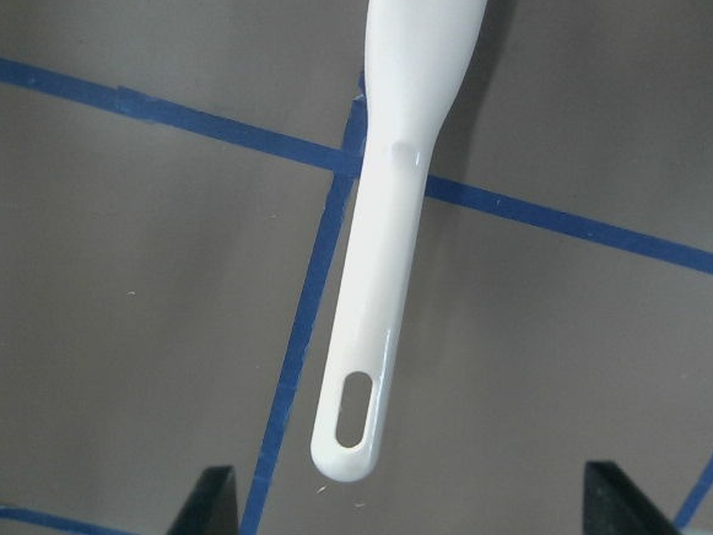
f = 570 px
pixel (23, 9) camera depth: 0.23 meters
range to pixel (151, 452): 0.31 meters
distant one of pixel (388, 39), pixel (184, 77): pixel (184, 77)
